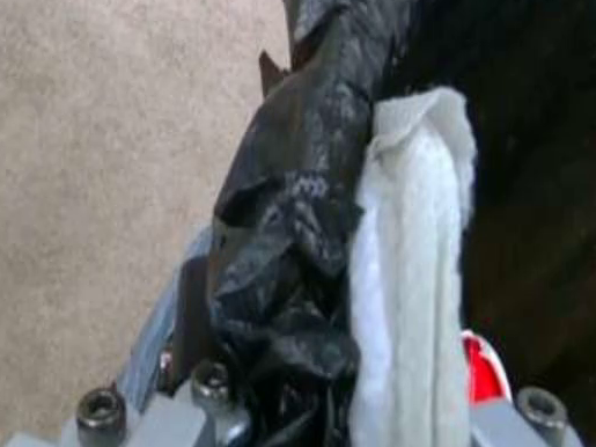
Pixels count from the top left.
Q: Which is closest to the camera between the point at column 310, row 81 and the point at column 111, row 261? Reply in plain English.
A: Pretty sure it's the point at column 310, row 81.
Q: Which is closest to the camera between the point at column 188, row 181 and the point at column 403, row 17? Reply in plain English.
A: Pretty sure it's the point at column 403, row 17.
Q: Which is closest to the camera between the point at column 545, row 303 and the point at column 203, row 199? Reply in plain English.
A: Pretty sure it's the point at column 545, row 303.
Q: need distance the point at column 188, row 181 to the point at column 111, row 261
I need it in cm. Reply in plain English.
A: I get 13.1 cm.
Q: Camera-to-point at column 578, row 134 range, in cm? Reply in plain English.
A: Close to 21.9 cm.
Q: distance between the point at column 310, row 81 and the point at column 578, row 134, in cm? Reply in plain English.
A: 13.8 cm
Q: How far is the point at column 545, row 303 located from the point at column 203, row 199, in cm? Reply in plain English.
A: About 46.4 cm.
